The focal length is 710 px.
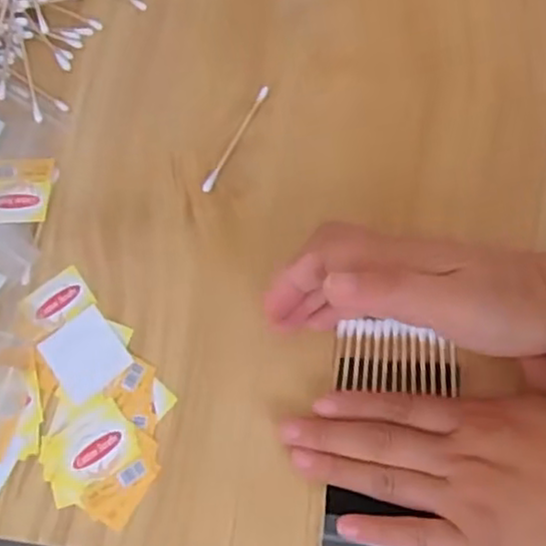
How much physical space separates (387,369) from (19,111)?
10.62 inches

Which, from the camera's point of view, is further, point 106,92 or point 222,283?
point 106,92

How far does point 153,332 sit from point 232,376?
0.166ft

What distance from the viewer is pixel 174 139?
16.57 inches

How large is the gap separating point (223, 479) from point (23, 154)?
224mm

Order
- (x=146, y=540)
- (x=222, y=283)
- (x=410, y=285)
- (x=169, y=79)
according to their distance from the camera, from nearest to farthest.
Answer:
(x=410, y=285)
(x=146, y=540)
(x=222, y=283)
(x=169, y=79)

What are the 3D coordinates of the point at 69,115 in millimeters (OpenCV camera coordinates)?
(-125, -96, 433)

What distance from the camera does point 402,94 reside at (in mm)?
413

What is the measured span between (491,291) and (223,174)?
0.584 feet

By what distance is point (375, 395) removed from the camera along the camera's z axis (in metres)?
0.351

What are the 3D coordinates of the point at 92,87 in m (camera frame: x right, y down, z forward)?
(-0.112, -0.114, 0.438)

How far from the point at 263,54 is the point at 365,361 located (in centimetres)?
19.0

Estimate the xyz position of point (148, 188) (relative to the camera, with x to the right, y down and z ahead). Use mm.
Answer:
(-73, -49, 416)

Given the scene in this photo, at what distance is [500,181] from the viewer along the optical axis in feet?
1.313

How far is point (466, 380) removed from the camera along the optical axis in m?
0.356

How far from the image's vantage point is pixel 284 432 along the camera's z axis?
0.352 meters

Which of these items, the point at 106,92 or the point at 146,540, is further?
the point at 106,92

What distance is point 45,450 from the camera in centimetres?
37.3

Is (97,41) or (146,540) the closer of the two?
(146,540)

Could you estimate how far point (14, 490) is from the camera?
1.209ft

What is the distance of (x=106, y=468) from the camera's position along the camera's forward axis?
36.4cm

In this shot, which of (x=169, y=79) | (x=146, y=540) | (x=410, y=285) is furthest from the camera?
(x=169, y=79)

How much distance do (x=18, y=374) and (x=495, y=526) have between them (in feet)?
0.830
